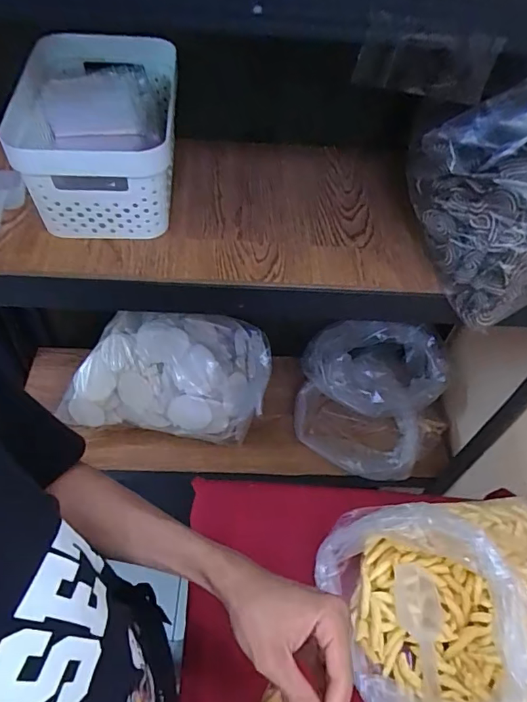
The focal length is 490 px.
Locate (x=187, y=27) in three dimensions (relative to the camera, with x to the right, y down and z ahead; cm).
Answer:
(-6.1, -25.6, 40.2)

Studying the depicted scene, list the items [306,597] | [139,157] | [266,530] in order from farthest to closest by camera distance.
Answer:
1. [266,530]
2. [139,157]
3. [306,597]

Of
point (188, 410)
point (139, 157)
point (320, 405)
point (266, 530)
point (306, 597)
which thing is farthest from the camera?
point (320, 405)

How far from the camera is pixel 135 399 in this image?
0.884m

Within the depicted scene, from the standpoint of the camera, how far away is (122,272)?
0.571 meters

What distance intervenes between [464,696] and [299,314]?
19.37 inches

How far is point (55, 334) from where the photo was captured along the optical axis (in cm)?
107.7

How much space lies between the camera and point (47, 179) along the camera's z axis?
21.01 inches

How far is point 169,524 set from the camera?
0.423 metres

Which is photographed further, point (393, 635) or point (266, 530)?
point (266, 530)

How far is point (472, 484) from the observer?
860 millimetres

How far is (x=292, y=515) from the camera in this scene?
2.379 ft

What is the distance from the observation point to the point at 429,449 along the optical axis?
99.2cm

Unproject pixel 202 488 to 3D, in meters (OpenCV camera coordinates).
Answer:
(-0.095, 0.214, 0.745)

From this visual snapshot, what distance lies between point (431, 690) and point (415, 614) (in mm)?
83

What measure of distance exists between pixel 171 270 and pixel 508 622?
1.728ft

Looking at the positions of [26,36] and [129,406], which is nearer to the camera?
[26,36]

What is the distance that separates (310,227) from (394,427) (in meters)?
0.548

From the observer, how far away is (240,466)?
966 mm

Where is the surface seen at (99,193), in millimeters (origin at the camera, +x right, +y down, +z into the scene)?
(-182, -173, 549)

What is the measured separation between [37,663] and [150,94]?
2.203 ft

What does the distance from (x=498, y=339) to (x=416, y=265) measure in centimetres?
45.3
